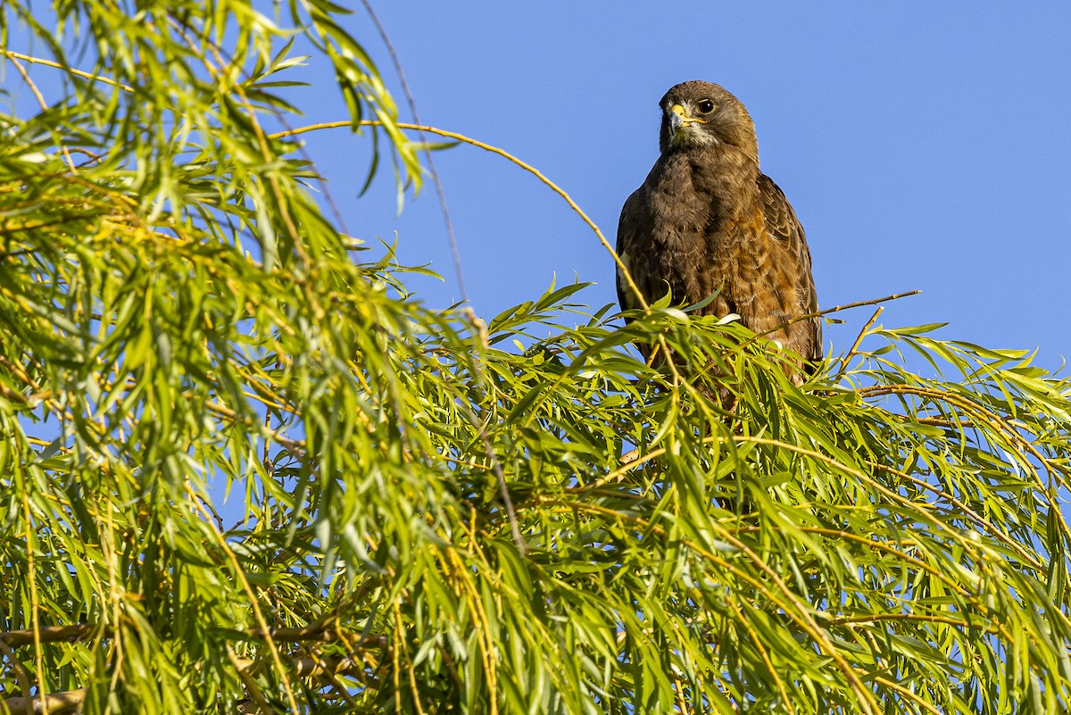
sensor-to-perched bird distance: 220 cm
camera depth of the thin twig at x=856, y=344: 165 cm
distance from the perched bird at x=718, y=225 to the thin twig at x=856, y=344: 57 cm
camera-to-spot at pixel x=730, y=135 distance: 236 cm
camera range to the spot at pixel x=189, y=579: 132 cm
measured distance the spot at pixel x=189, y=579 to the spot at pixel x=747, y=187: 113 cm
